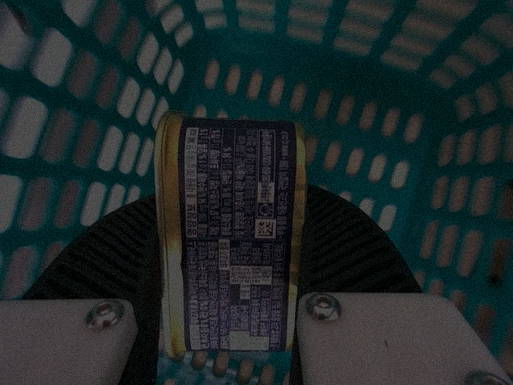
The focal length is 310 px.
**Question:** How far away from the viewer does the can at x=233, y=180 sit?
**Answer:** 10.0 centimeters.

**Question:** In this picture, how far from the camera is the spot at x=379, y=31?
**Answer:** 19.0 centimeters.

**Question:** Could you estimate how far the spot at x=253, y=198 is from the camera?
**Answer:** 10.1 centimeters.

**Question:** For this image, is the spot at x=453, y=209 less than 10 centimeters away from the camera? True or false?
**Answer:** False.

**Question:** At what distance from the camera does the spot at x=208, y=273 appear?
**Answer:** 10.6 centimeters.

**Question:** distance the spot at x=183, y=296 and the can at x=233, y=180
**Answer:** 4.4 centimeters.

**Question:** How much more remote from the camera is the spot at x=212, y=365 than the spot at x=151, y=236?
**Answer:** 15.1 centimeters.

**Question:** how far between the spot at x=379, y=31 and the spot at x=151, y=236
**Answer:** 18.0 centimeters.

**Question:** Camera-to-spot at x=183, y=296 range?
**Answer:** 10.8 centimeters.

